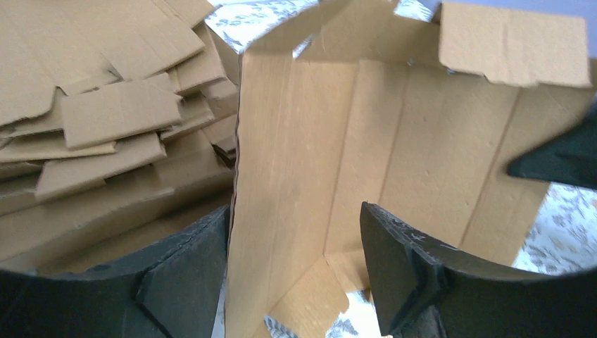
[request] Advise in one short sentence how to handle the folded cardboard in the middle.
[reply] Pinch it gently by one thin wall and avoid squeezing hard, so that the cardboard doesn't crease or crush.
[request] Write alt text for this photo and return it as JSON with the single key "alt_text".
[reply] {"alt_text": "Close-up view of dark gripper fingers at an open, folded piece of brown cardboard, with a stack of flattened cardboard on the left."}
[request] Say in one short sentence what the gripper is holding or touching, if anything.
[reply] The gripper's dark fingers are around the edge of an upright piece of brown cardboard, though it's unclear whether they are gripping it firmly.
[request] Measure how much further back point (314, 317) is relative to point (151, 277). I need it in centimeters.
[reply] 16.9
